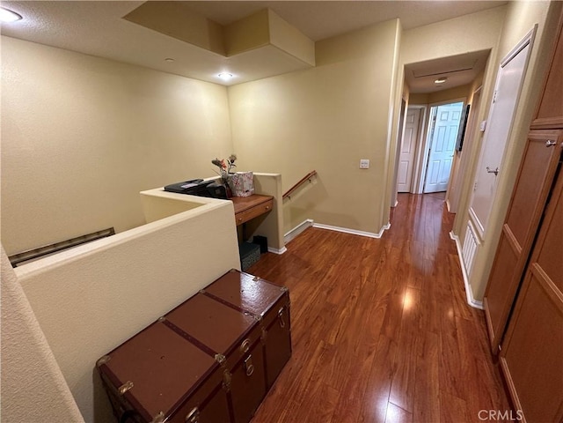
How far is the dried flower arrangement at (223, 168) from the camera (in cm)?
255.9
